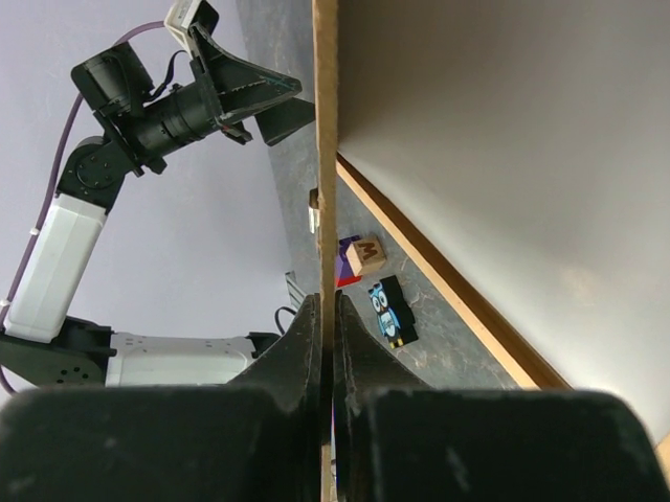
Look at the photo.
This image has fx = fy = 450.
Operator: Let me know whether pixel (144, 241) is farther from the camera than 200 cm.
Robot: no
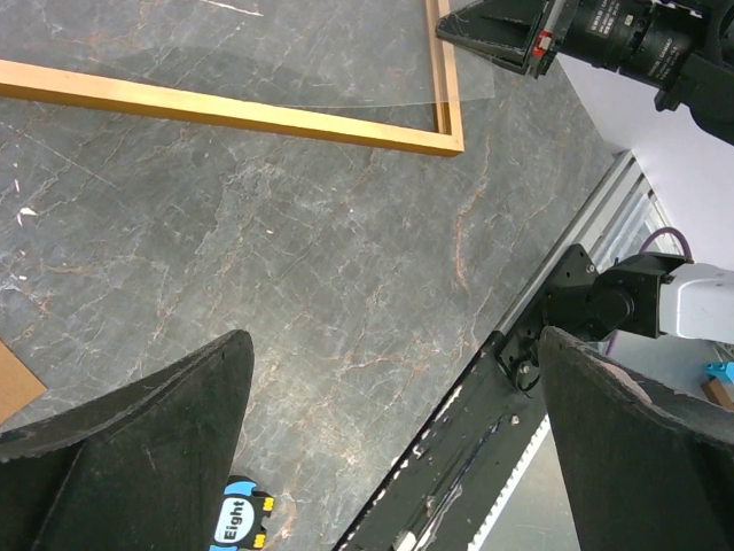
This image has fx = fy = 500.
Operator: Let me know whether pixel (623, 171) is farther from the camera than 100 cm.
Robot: no
